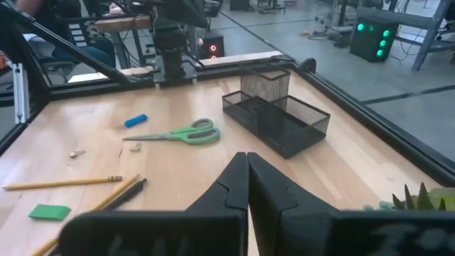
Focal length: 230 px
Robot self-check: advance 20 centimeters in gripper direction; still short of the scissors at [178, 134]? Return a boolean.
True
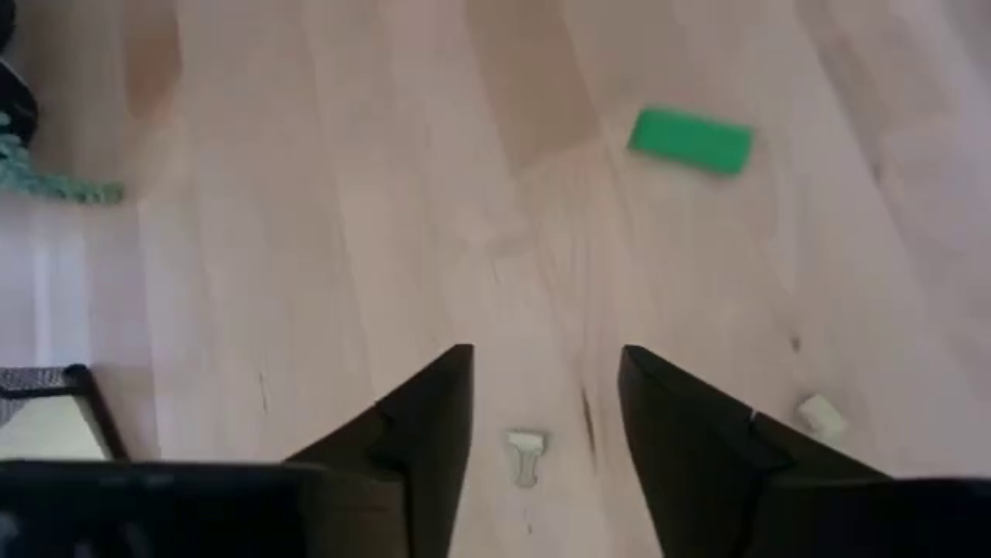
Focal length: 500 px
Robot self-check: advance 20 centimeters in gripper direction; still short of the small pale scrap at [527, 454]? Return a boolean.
False
